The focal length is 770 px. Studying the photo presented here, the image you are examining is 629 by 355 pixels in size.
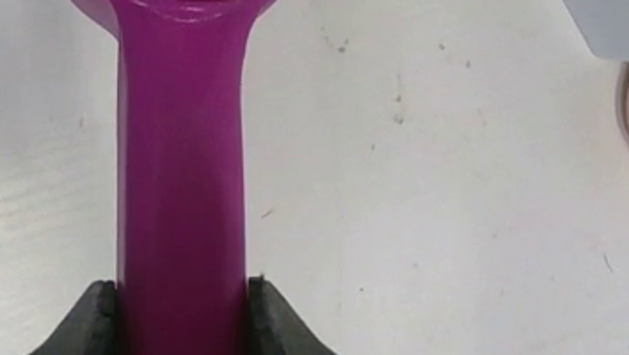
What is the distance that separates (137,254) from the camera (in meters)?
0.127

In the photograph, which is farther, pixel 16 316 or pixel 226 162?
pixel 16 316

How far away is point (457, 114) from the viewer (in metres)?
0.347

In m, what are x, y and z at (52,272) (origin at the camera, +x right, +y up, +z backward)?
(-0.098, -0.036, -0.276)

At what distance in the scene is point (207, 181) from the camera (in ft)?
0.427

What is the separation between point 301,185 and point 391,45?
68mm

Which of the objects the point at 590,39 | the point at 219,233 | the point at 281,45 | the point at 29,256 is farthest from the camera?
the point at 590,39

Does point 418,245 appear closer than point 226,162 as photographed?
No

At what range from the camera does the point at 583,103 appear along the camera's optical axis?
15.01 inches

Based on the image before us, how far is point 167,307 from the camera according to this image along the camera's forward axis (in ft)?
0.407

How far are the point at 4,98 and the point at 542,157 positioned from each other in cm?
24.6

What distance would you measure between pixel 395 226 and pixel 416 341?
61mm

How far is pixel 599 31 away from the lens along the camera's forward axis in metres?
0.358

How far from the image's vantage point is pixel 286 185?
315 millimetres

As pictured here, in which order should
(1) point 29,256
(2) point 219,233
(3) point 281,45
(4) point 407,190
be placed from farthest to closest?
(4) point 407,190 → (3) point 281,45 → (1) point 29,256 → (2) point 219,233

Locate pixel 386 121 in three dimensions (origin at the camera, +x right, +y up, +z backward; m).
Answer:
(0.028, 0.023, -0.331)

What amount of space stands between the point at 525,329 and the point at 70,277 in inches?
9.22

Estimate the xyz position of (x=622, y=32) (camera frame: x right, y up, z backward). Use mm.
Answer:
(127, 61, -349)

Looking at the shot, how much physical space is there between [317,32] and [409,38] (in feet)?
0.142

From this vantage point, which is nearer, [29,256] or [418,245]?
[29,256]

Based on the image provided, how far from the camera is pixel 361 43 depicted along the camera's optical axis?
316 millimetres

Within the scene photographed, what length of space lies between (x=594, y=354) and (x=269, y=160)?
230 millimetres

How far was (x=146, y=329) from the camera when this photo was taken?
0.403 ft
